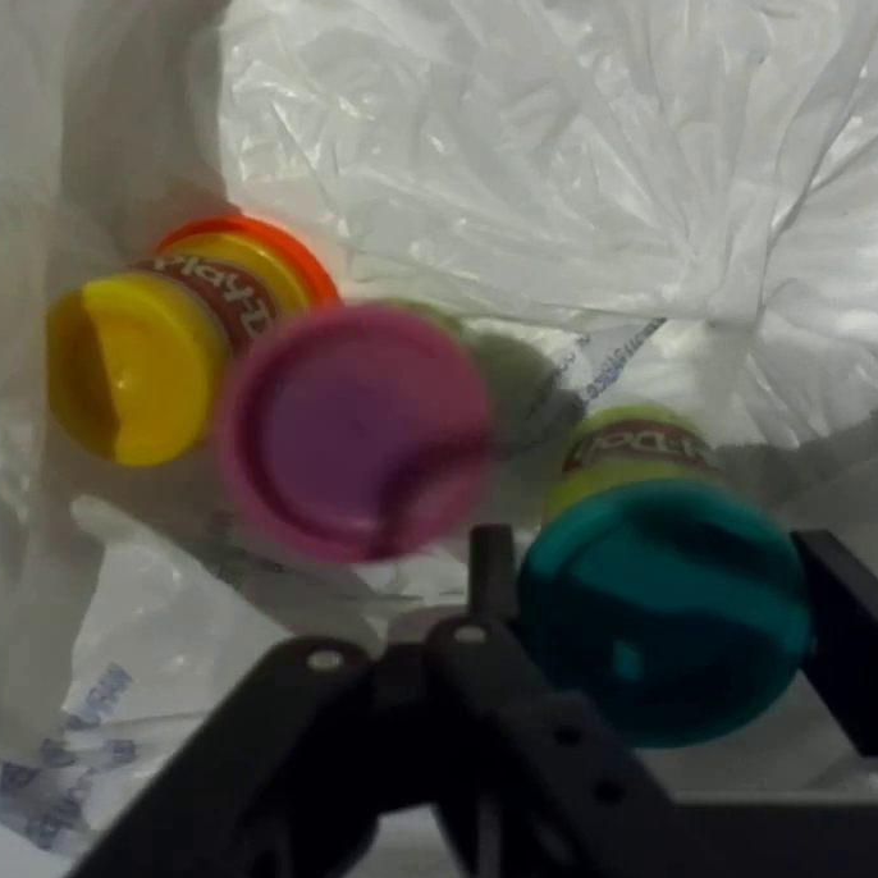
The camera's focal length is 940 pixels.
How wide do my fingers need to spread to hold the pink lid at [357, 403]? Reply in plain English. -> Something like 48 millimetres.
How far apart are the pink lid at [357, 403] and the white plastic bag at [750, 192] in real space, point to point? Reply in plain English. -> The distance is about 95 millimetres.
